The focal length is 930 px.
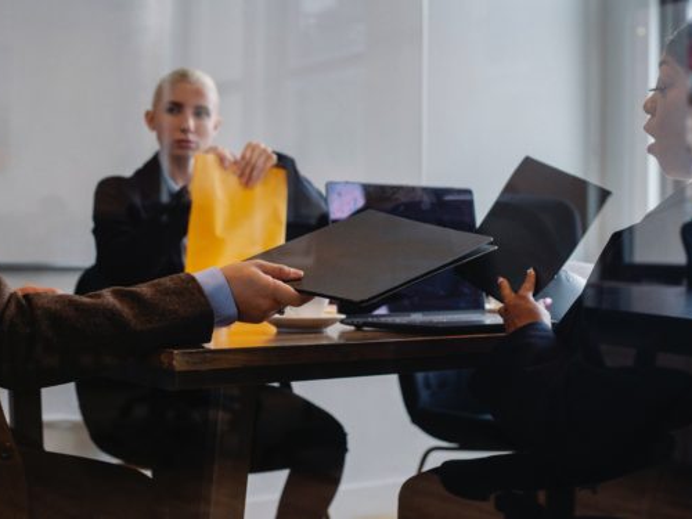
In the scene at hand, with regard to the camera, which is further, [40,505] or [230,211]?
[230,211]

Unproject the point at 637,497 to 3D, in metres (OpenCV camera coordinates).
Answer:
(0.39, 0.32, 1.25)

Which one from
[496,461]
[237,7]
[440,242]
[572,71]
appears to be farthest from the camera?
[237,7]

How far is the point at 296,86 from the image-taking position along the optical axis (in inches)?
84.4

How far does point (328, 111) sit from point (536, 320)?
1054 mm

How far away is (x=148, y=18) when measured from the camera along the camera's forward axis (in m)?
2.03

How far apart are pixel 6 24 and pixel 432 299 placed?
991mm

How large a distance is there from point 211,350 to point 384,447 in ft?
2.88

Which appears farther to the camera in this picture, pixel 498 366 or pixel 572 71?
pixel 572 71

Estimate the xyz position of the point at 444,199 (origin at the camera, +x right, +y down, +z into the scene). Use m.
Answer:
(0.17, -0.10, 1.62)

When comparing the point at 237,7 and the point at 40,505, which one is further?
the point at 237,7

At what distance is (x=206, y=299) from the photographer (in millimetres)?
1072

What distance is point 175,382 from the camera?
3.27ft

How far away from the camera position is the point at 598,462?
125 cm

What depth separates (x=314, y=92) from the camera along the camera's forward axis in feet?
7.05

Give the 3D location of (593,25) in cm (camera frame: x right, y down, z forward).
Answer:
(43, -41, 163)

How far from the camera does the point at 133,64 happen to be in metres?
2.04

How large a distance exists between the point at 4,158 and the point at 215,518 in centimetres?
100

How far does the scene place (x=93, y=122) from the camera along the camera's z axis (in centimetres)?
200

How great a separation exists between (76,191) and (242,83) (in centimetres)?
44

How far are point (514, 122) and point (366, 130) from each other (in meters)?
0.47

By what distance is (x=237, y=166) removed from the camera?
1.52 m

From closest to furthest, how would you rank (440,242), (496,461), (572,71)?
(440,242), (496,461), (572,71)
